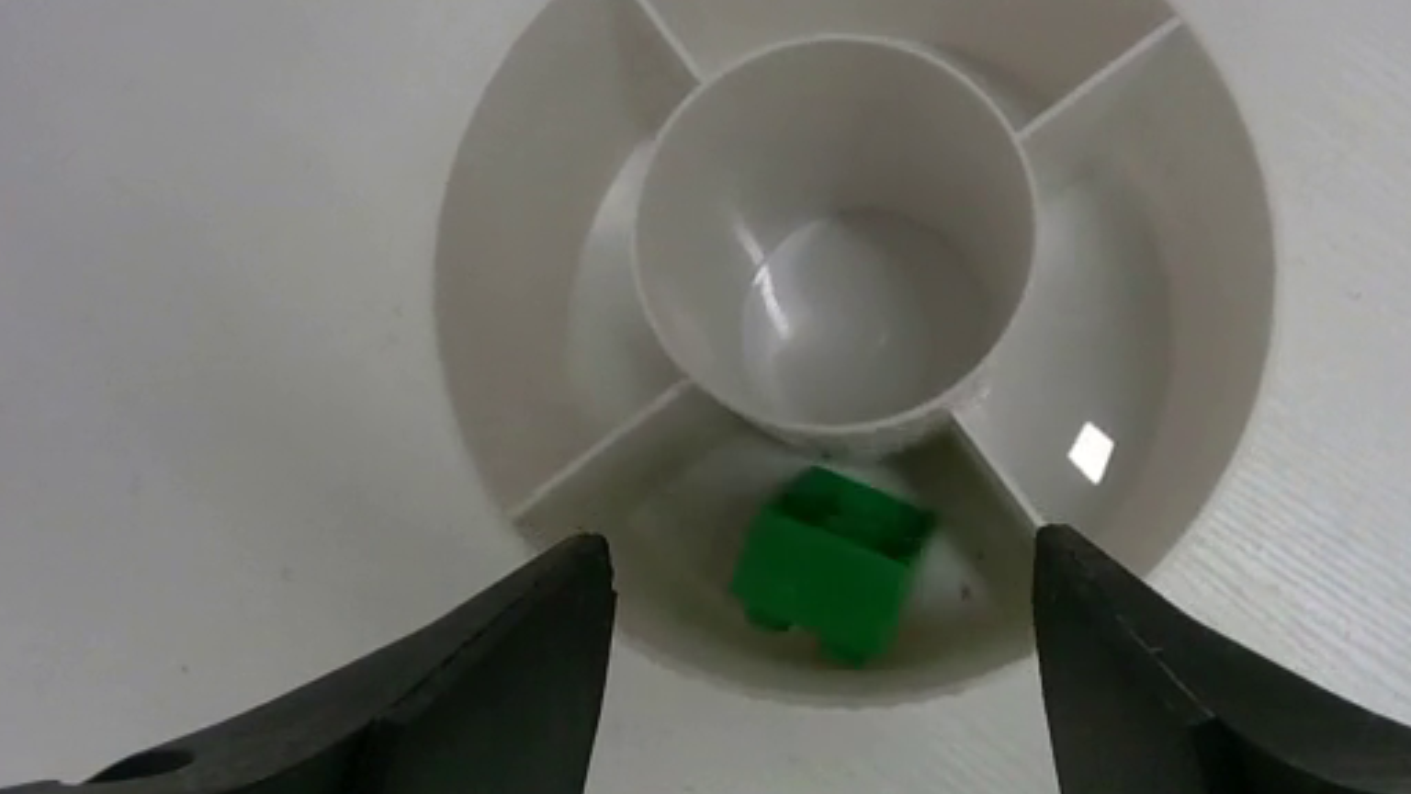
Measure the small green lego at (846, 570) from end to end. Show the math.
Actual size ≈ 3.2 cm
Edges: (751, 532), (907, 595)
Apparent size = √((907 - 751)² + (595 - 532)²) = 168 px
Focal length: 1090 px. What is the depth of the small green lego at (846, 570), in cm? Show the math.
Distance from the camera = focal length × actual size / apparent size = 1090 × 3.2 / 168 = 20.8 cm
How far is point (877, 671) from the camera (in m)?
0.196
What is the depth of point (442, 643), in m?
0.102
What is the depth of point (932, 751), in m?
0.271
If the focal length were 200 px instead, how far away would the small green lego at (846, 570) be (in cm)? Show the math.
Distance from the camera = focal length × actual size / apparent size = 200 × 3.2 / 168 = 3.8 cm
